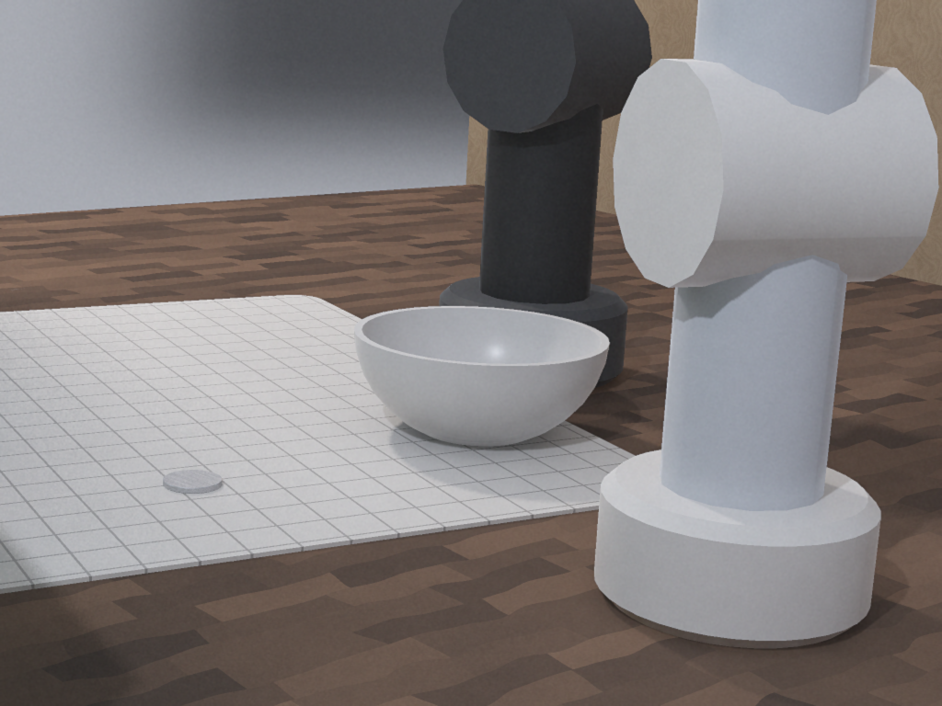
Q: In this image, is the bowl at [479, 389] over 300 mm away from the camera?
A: Yes.
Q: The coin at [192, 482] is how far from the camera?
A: 553 mm.
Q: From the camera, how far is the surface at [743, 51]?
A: 432 mm.
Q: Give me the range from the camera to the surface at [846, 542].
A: 450 mm.
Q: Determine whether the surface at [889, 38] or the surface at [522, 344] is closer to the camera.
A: The surface at [522, 344].
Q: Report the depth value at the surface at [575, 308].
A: 695 mm.
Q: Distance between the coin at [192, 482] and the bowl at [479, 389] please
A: 105 mm.
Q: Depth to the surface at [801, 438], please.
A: 455 mm.
